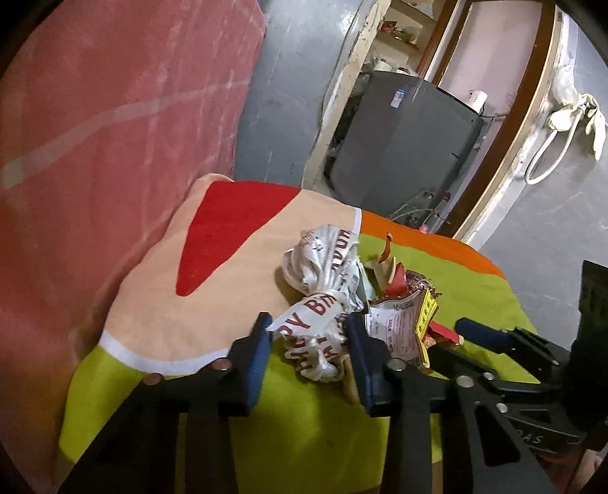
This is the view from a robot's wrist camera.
The distance between the lens and pixel x=451, y=103 is 31.5 inches.
The distance between the lens and pixel x=215, y=350 is 4.0 inches.
The distance between the lens and pixel x=473, y=210 is 31.6 inches.
